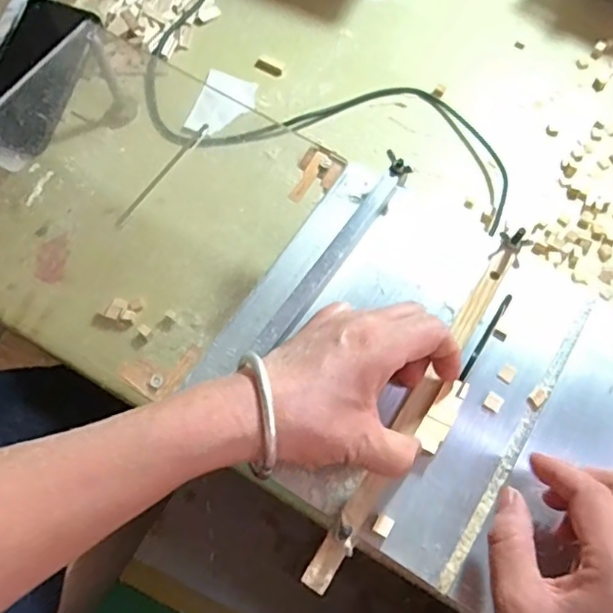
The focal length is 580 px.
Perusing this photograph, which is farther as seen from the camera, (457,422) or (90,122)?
(90,122)

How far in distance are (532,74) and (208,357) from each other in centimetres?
44.8

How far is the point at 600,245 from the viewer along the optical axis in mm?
513

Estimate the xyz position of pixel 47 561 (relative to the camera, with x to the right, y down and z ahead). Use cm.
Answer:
(-12.2, 12.1, 27.7)

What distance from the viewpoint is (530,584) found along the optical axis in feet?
0.907

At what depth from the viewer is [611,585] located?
10.07 inches

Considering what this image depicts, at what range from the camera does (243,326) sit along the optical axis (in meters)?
0.393

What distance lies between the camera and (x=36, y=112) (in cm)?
46.0

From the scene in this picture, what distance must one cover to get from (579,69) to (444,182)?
20.2 centimetres

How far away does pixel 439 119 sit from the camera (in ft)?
1.870

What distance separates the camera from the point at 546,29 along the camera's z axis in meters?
0.610

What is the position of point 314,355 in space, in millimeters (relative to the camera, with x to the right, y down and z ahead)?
(4, 26, 312)

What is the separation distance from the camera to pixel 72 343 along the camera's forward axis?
48.4 cm

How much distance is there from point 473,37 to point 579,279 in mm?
285

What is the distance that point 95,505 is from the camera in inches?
10.61

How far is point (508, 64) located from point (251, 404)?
0.485 metres

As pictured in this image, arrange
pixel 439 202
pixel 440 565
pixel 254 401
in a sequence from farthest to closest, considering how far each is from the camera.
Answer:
pixel 439 202 → pixel 440 565 → pixel 254 401

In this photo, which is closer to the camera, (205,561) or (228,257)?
(228,257)

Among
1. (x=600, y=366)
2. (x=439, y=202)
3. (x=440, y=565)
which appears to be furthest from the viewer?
(x=439, y=202)

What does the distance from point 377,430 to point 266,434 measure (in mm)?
65

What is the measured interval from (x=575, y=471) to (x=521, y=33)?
0.491 meters

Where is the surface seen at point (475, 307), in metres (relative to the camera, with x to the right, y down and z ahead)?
(0.116, 0.001, 0.393)

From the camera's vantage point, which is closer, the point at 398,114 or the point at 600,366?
the point at 600,366
